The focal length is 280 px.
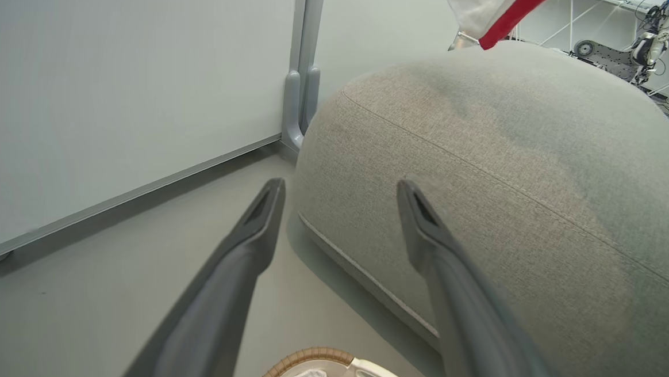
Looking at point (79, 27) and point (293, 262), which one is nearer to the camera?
point (79, 27)

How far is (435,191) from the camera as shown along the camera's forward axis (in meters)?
0.298

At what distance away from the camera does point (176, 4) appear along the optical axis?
371 mm

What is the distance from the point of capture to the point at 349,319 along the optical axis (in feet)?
1.544

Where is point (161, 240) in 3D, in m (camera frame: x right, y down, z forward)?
(-0.313, 0.095, 0.504)

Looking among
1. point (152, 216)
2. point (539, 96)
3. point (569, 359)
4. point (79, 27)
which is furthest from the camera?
point (152, 216)

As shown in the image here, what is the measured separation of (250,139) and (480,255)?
523 mm

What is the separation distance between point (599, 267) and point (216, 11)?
571 millimetres

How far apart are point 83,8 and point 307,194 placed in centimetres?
35.9

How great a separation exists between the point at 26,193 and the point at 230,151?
33.1 centimetres

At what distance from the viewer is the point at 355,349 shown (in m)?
0.439

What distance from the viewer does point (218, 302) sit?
62mm

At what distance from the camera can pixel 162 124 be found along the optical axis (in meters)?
0.457

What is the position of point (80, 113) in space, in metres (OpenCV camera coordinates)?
(-0.343, -0.101, 0.357)

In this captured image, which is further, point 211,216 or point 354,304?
point 211,216

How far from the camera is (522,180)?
27.3 cm

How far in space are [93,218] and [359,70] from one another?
0.734m

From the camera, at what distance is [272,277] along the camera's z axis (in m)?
0.498

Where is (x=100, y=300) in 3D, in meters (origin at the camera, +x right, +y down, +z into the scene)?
(-0.351, 0.168, 0.412)

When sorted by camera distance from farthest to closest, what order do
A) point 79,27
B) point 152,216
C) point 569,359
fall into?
point 152,216 > point 79,27 > point 569,359

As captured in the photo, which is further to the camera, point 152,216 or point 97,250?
point 152,216

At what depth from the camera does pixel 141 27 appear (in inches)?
13.94

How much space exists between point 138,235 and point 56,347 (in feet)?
0.642
